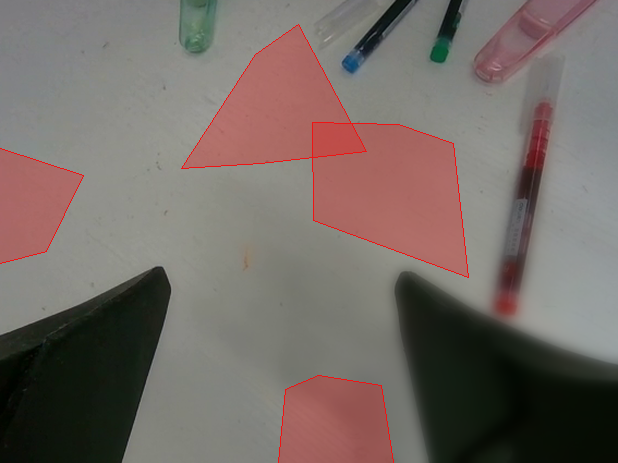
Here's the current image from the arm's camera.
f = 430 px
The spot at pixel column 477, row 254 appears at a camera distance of 22.2 centimeters.
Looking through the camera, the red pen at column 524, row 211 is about 21.5 centimeters away.
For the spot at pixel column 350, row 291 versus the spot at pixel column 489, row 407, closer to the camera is the spot at pixel column 489, row 407.
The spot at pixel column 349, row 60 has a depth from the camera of 25.6 centimeters.
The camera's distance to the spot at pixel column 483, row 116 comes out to 23.8 centimeters.
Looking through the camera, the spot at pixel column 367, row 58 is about 26.1 centimeters away.
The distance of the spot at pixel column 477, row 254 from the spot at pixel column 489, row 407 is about 15.3 centimeters.
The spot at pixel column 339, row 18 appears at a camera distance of 27.1 centimeters.
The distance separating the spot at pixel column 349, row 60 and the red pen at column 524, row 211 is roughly 13.2 centimeters.
